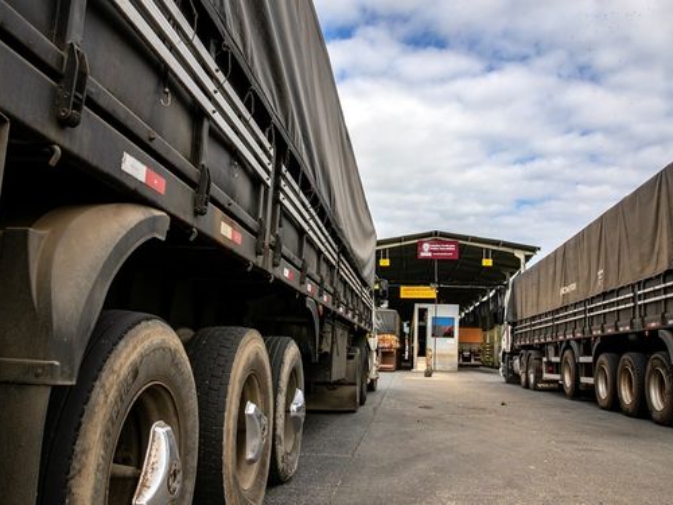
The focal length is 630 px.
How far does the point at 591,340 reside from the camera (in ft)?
42.1

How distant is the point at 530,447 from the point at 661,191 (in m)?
4.71

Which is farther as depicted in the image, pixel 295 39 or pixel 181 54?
pixel 295 39

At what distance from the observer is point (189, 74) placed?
8.59ft

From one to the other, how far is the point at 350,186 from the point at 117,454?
5.52 m

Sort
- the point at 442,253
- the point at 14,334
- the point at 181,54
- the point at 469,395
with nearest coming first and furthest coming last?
the point at 14,334 → the point at 181,54 → the point at 469,395 → the point at 442,253

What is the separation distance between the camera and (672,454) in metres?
6.81

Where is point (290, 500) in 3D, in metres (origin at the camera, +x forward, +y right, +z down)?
(4.56, -0.33, 1.78)

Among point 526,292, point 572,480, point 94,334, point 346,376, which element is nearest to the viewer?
point 94,334

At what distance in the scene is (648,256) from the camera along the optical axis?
31.7ft

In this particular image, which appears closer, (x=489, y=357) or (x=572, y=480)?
(x=572, y=480)

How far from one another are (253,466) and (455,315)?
1015 inches

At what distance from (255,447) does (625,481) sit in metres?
3.50

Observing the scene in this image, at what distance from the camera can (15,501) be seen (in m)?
1.66

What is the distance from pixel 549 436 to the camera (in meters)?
7.94

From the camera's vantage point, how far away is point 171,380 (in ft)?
8.20

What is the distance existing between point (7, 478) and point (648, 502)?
4.58 meters

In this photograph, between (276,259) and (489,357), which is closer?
(276,259)

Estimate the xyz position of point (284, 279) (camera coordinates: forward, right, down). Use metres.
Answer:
(4.32, -0.35, 0.18)

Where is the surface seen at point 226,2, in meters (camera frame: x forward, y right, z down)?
(2.95, -0.51, -1.16)

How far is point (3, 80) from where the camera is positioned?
1537mm

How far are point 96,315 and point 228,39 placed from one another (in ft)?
5.14

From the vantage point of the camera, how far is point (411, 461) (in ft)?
20.0
